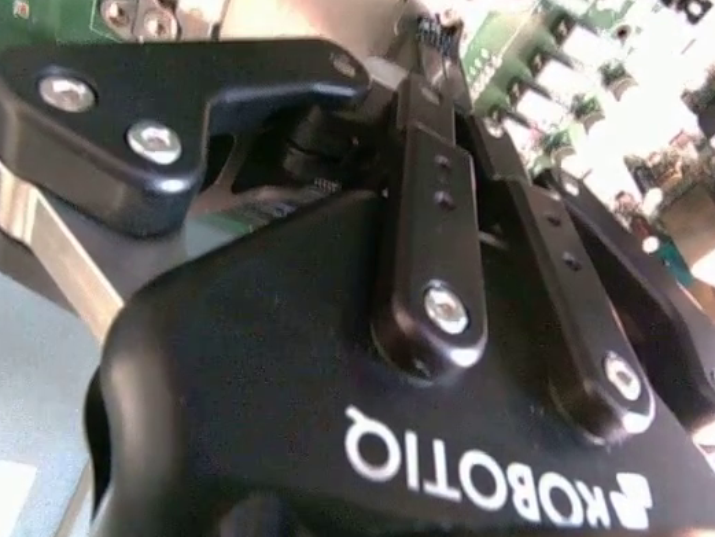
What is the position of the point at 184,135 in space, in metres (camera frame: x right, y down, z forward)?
(-0.023, -0.018, 0.074)

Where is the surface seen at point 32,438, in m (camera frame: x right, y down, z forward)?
(-0.079, 0.042, 0.134)

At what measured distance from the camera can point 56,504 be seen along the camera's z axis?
12.8 centimetres

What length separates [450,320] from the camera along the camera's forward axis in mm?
65

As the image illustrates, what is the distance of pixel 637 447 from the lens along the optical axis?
0.070m

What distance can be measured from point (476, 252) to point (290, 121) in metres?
0.045

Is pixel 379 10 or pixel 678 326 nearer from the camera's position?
pixel 678 326

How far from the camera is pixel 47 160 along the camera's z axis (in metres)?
0.067

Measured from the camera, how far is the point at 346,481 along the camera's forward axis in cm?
5.1

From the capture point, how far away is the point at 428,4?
0.136 metres

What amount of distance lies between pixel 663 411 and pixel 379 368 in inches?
1.78

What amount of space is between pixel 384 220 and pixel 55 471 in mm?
108

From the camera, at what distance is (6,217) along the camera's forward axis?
0.253 feet

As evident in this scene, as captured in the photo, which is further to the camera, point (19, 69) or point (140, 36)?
point (140, 36)

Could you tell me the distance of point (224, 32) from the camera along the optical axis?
0.470ft

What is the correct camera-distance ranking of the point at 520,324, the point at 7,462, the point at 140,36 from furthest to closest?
the point at 140,36 > the point at 7,462 > the point at 520,324

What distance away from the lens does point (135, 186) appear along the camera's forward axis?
66 mm

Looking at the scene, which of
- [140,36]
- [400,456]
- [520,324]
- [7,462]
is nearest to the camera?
[400,456]

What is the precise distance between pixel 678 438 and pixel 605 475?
0.061 feet

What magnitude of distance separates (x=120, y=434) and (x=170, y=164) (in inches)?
1.33

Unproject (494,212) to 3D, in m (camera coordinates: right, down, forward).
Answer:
(0.025, -0.010, 0.098)

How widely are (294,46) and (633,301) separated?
78 mm
